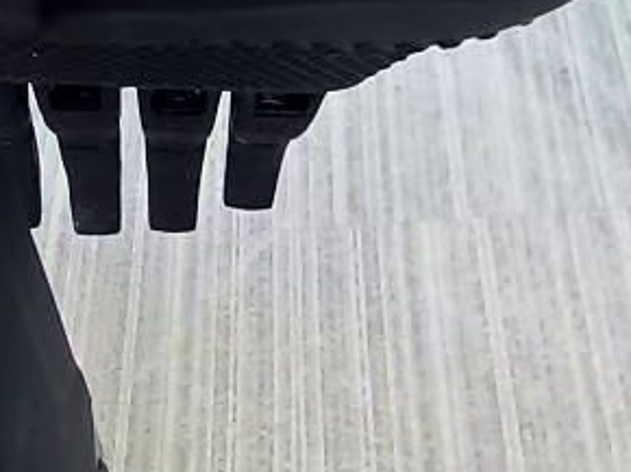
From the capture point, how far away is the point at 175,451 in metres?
0.69

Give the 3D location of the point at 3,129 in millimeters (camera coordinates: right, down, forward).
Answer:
(-55, -18, 106)

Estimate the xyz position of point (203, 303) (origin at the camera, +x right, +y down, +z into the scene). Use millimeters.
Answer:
(-127, 78, 742)

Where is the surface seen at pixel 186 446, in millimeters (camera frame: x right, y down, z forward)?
(-136, 220, 695)

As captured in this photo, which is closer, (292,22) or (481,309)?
(292,22)

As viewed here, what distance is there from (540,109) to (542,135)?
31mm

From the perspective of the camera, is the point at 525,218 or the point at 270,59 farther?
the point at 525,218

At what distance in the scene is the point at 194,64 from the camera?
7.9cm

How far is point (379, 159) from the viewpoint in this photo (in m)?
0.76

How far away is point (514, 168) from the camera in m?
0.73

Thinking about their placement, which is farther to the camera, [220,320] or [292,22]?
[220,320]

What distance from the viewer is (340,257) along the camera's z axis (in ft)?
2.41

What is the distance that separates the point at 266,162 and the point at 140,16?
95 millimetres

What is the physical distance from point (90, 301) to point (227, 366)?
0.19m

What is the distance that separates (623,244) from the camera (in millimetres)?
695

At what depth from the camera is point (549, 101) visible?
752 millimetres

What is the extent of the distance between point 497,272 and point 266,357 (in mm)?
243

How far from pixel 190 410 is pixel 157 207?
0.58 metres

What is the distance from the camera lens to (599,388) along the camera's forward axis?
65.8cm

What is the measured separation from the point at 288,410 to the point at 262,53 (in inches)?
25.40

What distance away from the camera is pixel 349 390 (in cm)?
68.9
